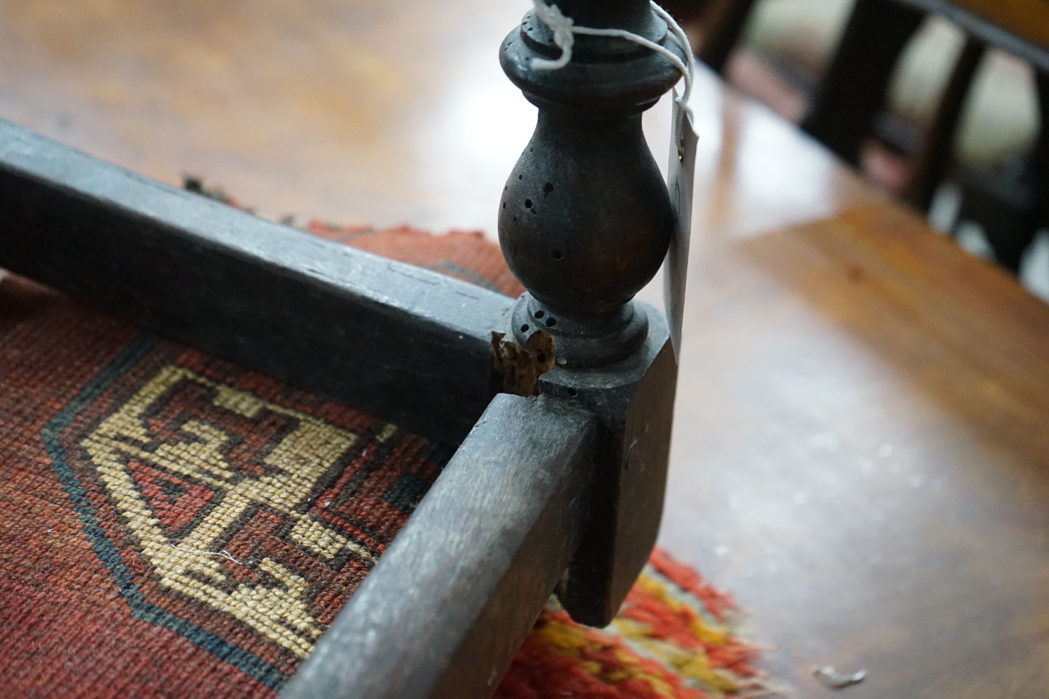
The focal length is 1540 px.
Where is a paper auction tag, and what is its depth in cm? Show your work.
Location: (680, 219)
Opposite edges: (674, 360), (675, 89)
Size in the image = √((675 − 674)² + (360 − 89)²) = 271 px
Actual size ≈ 6.8 cm
Depth = focal length × actual size ÷ size in the image = 1540 × 6.8 ÷ 271 = 38.6 cm
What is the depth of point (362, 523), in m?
0.42
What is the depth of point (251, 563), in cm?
41.0
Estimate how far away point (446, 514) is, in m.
0.36
